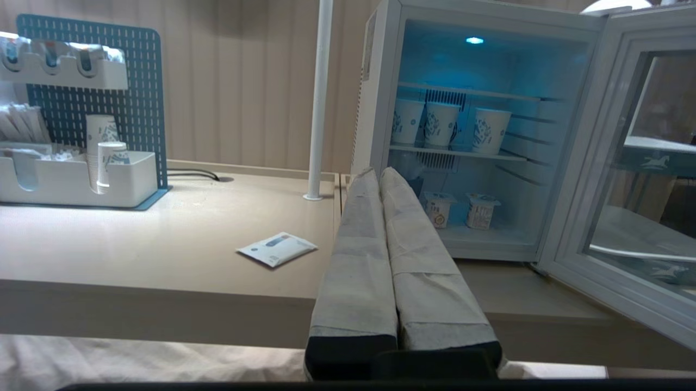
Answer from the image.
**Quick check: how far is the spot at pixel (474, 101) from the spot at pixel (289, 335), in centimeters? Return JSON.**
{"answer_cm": 62.4}

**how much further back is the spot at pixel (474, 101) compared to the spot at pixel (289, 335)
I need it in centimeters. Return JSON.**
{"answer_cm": 23.7}

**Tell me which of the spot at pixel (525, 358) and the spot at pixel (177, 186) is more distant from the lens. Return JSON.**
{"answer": "spot at pixel (177, 186)"}

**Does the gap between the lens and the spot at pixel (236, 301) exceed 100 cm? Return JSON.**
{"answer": false}

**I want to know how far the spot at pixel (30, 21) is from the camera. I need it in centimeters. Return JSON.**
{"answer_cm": 78.5}

